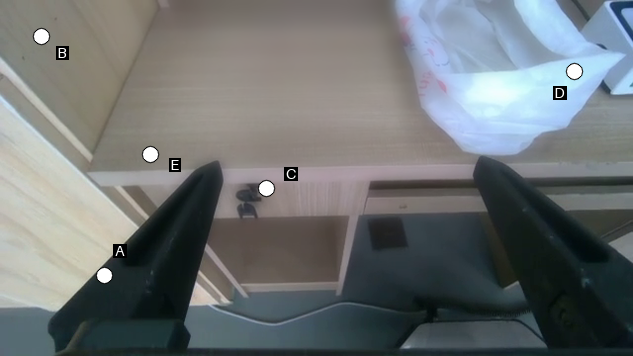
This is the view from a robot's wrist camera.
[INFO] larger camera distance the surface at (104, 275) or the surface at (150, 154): The surface at (150, 154)
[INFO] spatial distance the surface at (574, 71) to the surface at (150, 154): 45.7 cm
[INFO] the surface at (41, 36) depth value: 30.1 cm
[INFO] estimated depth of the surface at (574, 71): 32.7 cm
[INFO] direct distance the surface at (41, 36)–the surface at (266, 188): 26.8 cm
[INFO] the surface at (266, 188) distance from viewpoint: 41.6 cm
